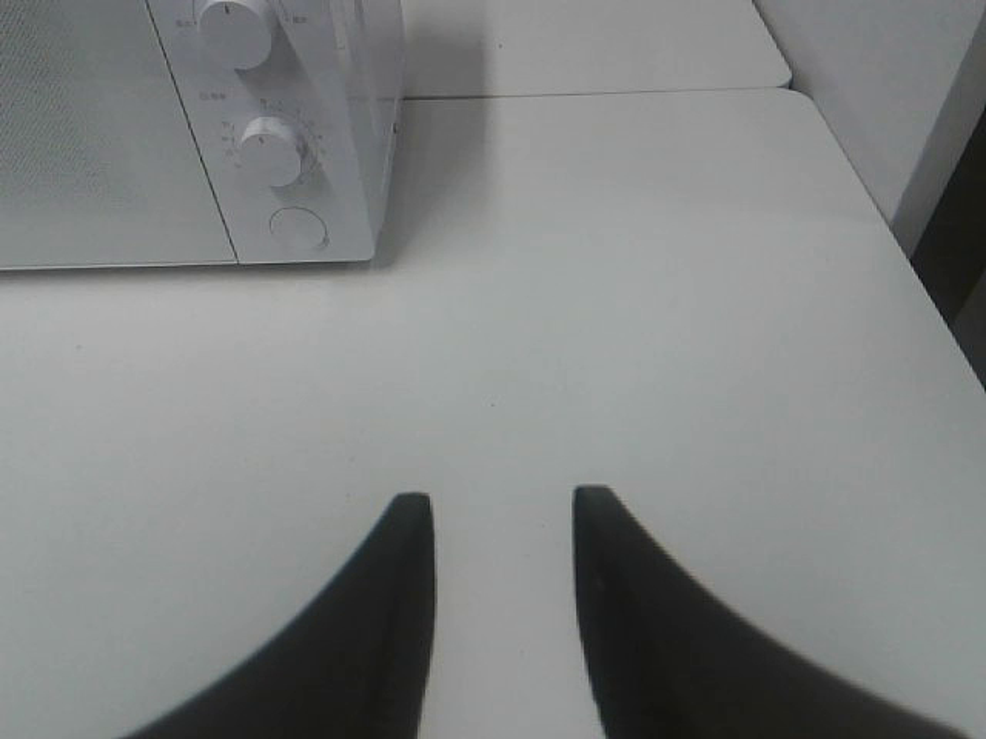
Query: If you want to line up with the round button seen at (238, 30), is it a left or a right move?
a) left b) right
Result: a
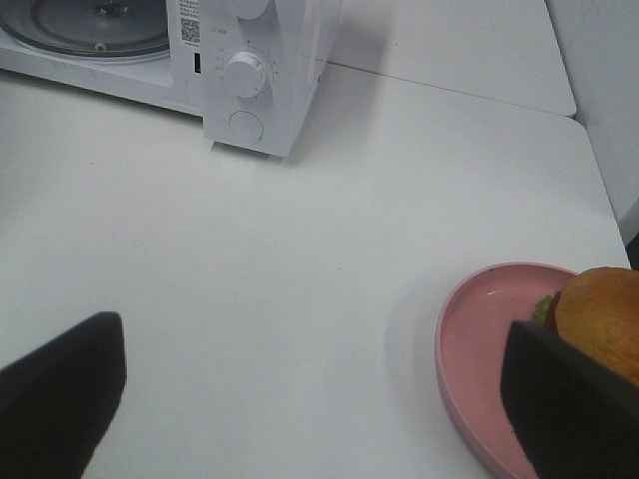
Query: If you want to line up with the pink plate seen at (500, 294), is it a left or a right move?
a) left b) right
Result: b
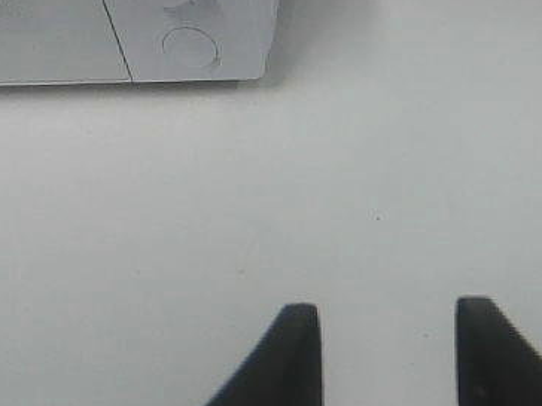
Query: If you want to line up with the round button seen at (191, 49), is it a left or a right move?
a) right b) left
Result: b
